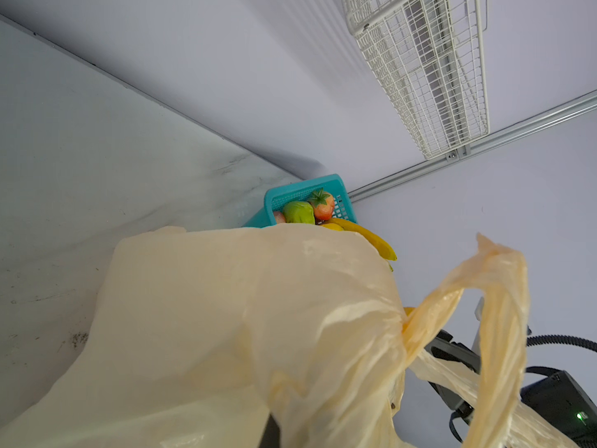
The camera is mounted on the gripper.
Operator: Depth estimate for the spot at (x=123, y=100), please. (in cm) No need to be exact.
Robot: 38 centimeters
Operator: Depth estimate for the spot at (x=139, y=128), please. (in cm) No need to be exact.
Robot: 39 centimeters
Operator: Depth estimate for the spot at (x=481, y=155), please. (in cm) No need to be exact.
Robot: 76 centimeters
Operator: Depth estimate for the spot at (x=22, y=135), please. (in cm) No need to be exact.
Robot: 28 centimeters
Operator: Depth estimate for the spot at (x=42, y=343), please. (in cm) No need to be exact.
Robot: 25 centimeters
